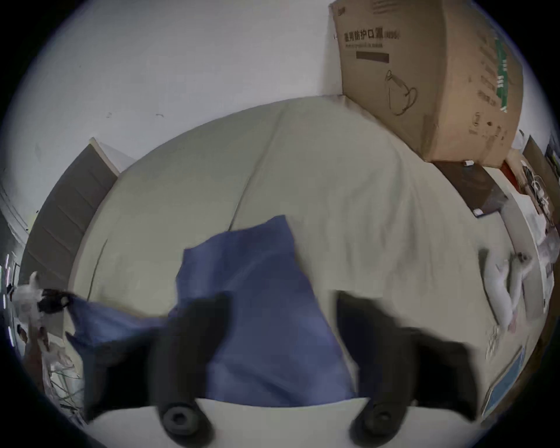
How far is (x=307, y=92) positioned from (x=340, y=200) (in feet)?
2.215

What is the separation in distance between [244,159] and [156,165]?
0.452 m

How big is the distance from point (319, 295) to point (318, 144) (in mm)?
291

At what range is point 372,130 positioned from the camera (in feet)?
1.077

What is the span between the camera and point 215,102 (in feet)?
1.963

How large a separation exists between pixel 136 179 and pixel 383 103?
0.922 metres

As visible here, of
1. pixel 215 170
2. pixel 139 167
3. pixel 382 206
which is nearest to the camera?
pixel 382 206

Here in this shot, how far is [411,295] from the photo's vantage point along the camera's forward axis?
13.1 cm

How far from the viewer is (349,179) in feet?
0.796

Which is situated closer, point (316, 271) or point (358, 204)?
point (316, 271)

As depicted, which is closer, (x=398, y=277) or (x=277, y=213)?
(x=398, y=277)

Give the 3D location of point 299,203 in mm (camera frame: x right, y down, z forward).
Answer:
(28, -30, 232)

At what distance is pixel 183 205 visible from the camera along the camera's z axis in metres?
0.290

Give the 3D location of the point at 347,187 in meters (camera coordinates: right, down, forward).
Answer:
(0.102, -0.056, 0.234)

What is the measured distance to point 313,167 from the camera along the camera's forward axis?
27.3 centimetres

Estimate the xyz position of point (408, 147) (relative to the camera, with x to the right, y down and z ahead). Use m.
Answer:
(0.300, -0.180, 0.281)

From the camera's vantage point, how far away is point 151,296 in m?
0.189

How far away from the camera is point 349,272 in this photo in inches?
6.45

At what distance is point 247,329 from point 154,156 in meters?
0.845

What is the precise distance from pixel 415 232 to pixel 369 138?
250mm

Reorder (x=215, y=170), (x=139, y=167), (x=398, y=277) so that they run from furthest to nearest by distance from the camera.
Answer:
(x=139, y=167)
(x=215, y=170)
(x=398, y=277)

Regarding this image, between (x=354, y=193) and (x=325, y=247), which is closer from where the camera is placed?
(x=325, y=247)

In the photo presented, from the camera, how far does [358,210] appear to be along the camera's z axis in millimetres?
207
